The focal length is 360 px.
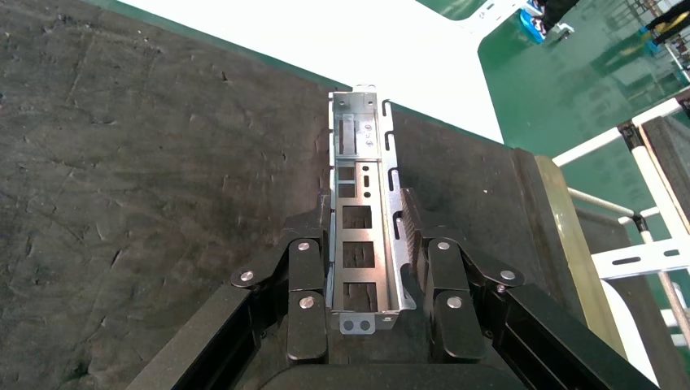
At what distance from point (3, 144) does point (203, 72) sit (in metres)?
0.087

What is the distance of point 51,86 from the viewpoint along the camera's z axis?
0.473 feet

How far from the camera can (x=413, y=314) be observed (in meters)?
0.200

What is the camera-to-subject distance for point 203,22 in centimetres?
27.5

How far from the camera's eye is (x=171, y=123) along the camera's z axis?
164mm

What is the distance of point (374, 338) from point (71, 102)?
0.175 m

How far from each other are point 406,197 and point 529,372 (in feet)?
0.263

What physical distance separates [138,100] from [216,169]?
0.151ft

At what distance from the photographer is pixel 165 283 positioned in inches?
5.38

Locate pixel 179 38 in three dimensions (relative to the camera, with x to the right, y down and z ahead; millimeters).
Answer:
(-87, -84, 184)

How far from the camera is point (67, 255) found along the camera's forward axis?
0.125 metres

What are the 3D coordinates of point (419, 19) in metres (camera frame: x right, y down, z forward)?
(0.110, -0.268, 0.525)

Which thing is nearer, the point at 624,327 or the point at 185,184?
the point at 185,184

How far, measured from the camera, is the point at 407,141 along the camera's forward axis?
0.249 m

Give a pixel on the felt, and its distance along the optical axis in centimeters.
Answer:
(147, 162), 15.1 centimeters

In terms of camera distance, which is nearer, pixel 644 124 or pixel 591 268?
pixel 591 268

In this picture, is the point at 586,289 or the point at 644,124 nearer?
the point at 586,289

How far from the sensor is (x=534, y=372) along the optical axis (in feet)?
0.310
